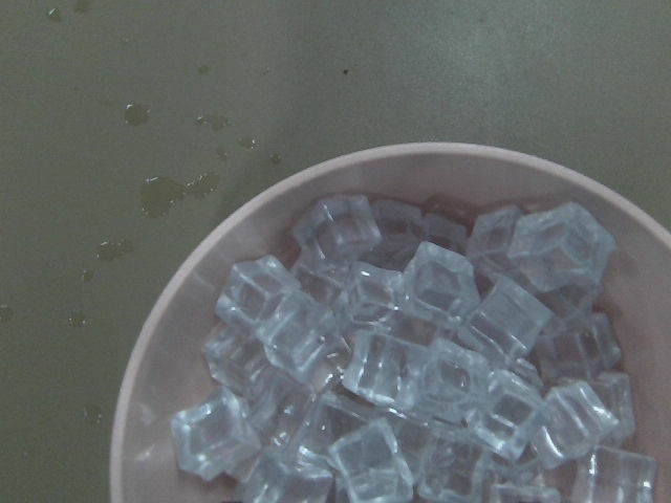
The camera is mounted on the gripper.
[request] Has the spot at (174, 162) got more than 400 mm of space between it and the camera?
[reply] Nope
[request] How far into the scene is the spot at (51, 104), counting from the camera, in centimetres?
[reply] Depth: 25.9 cm.
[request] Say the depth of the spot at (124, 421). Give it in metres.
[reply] It's roughly 0.151 m from the lens.
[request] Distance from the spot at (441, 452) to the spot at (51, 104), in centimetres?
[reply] I get 25.8 cm.
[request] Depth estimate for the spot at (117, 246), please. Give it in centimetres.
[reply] Depth: 25.4 cm.
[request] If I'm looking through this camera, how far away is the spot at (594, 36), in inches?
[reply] It's 9.6 in away.
